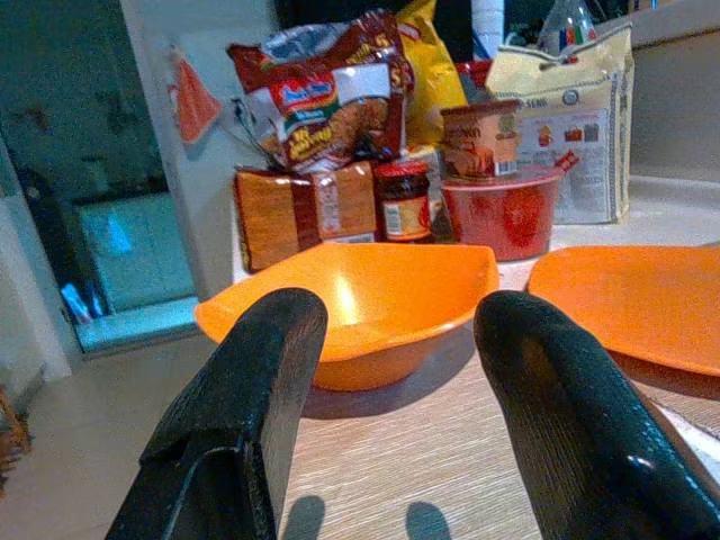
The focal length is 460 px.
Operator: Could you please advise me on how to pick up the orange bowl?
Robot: Grip it gently by the rim and keep it level as you lift.
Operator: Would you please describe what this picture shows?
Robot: Two dark gripper fingers reach toward an orange bowl on a wood-patterned surface, with another orange dish to the right and food packets, a jar and tubs behind.
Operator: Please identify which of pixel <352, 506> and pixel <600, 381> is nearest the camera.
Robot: pixel <600, 381>
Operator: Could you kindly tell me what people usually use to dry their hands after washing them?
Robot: A towel
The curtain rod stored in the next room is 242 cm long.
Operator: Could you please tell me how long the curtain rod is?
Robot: 242 cm
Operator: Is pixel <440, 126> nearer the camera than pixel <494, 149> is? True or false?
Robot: false
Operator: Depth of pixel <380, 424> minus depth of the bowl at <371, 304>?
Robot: about -12.2 centimeters
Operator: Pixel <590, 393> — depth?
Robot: about 6.3 centimeters
